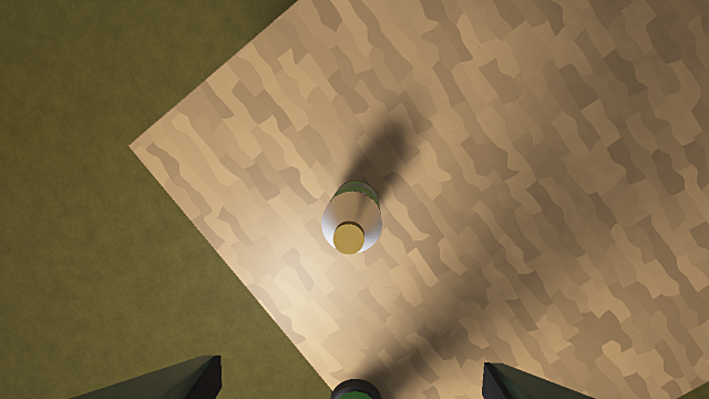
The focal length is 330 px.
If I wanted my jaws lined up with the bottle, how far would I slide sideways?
left 5 mm

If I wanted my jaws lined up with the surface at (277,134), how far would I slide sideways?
left 118 mm

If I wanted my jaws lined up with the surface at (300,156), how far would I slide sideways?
left 83 mm

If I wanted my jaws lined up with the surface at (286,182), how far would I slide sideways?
left 107 mm

